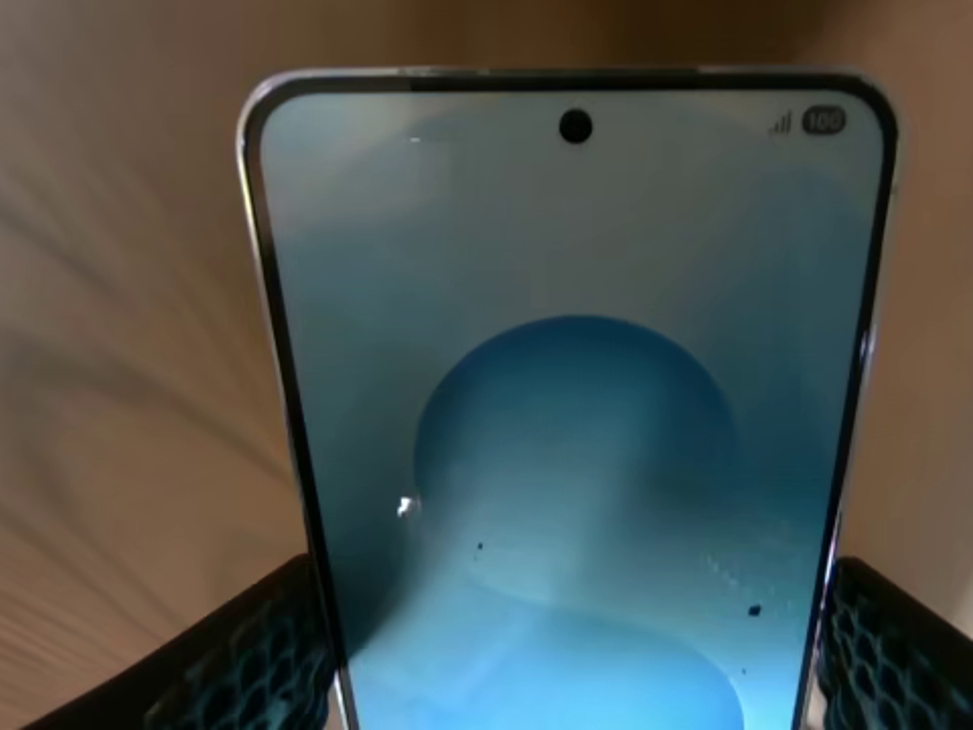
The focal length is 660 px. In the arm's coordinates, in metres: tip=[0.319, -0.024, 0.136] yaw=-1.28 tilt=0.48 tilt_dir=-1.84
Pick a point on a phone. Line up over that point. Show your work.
Phone: at (566, 250)
Going straight down, the gripper lands at: (562, 599)
Error right in the image ~ 0.006 m
Error up in the image ~ 0.050 m
Image right, in the arm's axes = (cos(yaw), sin(yaw)) = (cos(-1.28), sin(-1.28)) = (0.287, -0.958)
Image up, in the arm's axes = (-sin(yaw), cos(yaw)) = (0.958, 0.287)
Move = error right * image right + error up * image up = 0.006 * (0.287, -0.958) + 0.050 * (0.958, 0.287) = (0.050, 0.009) m
Target = tip + move = (0.319, -0.024) + (0.050, 0.009) = (0.369, -0.015) m
Distance to move = sqrt(0.050**2 + 0.009**2) = 0.051 m
Lined up before moving (within 0.02 m)? 0.051 >= 0.02, so no
